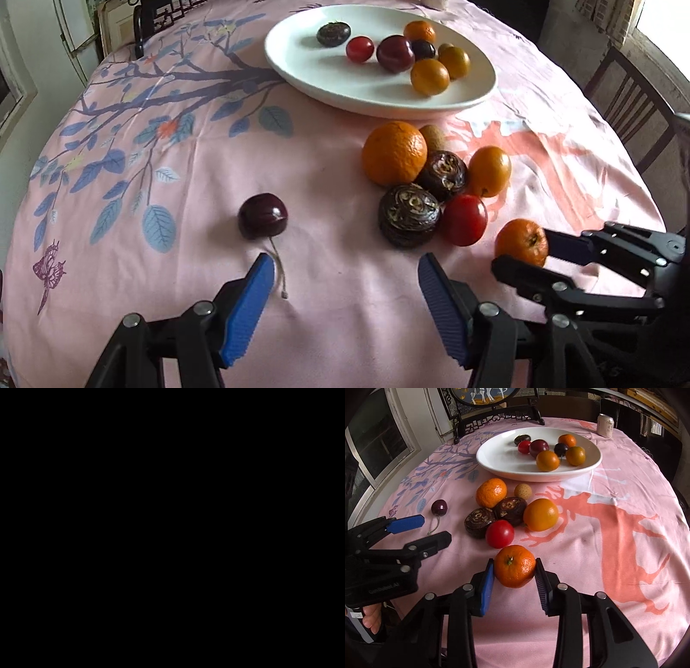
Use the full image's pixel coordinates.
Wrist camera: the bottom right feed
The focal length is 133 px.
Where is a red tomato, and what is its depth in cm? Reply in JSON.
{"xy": [499, 533], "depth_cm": 13.4}
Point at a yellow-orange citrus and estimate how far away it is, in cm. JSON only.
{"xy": [540, 514], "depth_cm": 13.6}
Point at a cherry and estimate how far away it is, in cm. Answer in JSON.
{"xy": [439, 507], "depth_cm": 18.3}
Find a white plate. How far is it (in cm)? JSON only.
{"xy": [496, 460], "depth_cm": 24.8}
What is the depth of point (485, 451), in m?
0.25
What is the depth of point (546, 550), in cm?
14.2
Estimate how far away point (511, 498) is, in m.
0.17
